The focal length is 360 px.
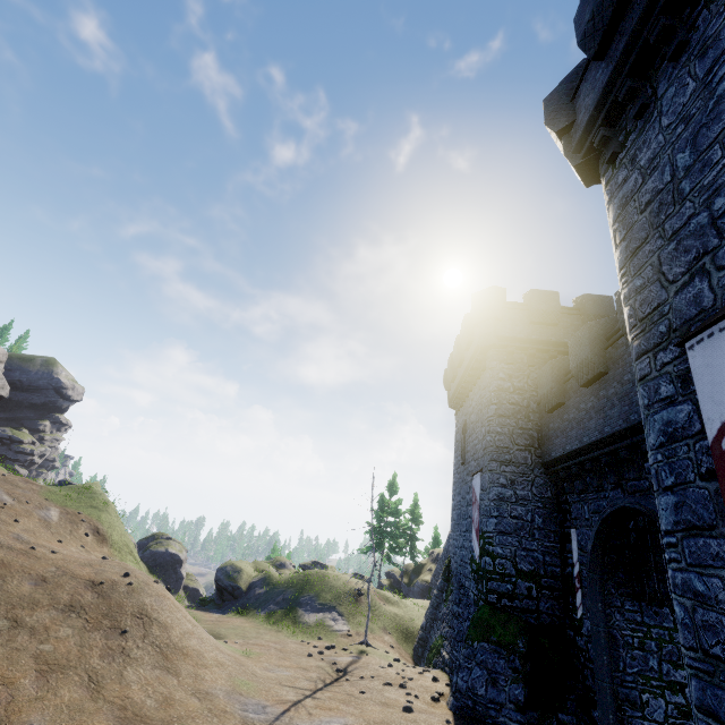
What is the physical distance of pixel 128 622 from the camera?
11570 mm

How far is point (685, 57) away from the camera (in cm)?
625

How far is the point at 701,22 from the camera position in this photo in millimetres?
5961

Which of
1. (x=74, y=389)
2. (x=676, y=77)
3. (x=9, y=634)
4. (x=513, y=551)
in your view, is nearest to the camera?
(x=676, y=77)

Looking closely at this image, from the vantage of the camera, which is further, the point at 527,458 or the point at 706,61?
the point at 527,458

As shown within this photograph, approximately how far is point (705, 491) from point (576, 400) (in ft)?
29.9

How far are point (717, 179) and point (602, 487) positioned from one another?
9858 millimetres

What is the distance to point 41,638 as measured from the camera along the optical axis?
9.78m

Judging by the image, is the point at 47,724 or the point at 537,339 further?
the point at 537,339

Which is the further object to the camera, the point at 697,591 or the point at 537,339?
the point at 537,339

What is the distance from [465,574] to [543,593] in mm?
4961

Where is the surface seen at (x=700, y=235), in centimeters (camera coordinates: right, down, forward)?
(510, -192, 547)

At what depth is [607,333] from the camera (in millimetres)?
12023

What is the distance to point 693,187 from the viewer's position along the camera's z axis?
18.8 ft

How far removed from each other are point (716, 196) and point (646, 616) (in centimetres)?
1258

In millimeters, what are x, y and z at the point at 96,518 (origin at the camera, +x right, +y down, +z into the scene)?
(-14817, 8688, 20219)

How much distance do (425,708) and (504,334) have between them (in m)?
14.9

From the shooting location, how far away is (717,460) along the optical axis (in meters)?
4.65

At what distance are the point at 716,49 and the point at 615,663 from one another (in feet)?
49.3

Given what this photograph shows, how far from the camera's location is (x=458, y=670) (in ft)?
42.7

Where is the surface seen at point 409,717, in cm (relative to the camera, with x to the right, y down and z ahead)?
(139, 1051, 1073)

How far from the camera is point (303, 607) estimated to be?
76.1ft

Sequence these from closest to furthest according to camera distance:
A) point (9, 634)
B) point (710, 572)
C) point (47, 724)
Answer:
point (710, 572) < point (47, 724) < point (9, 634)
